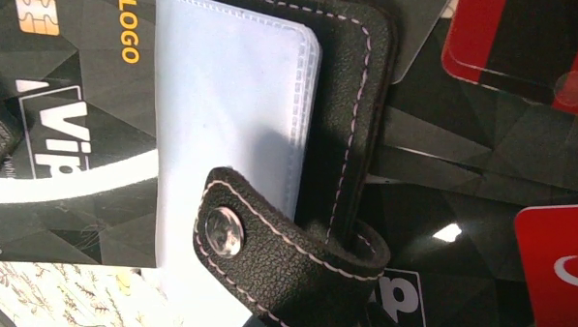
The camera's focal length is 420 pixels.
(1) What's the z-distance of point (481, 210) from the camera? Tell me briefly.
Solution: Maybe 70 mm.
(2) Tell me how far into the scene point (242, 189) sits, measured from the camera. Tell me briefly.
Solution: About 75 mm.
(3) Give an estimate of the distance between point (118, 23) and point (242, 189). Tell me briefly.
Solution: I'd say 55 mm.
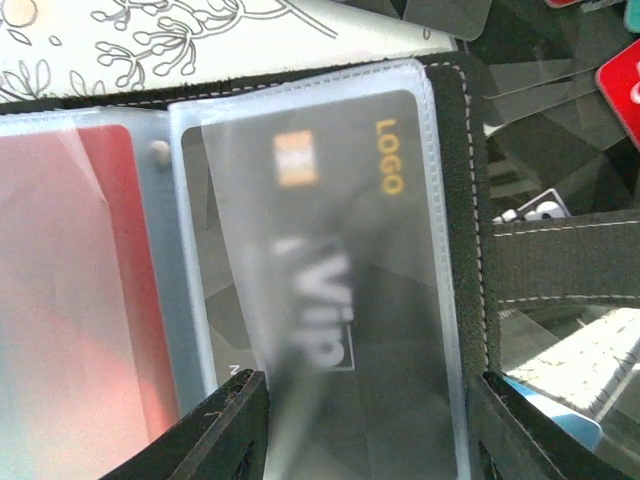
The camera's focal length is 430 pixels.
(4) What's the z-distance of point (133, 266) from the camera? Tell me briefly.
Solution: Maybe 102 mm.
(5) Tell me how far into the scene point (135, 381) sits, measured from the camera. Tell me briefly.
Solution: About 106 mm.
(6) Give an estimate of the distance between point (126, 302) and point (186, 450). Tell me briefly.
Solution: I'd say 50 mm.
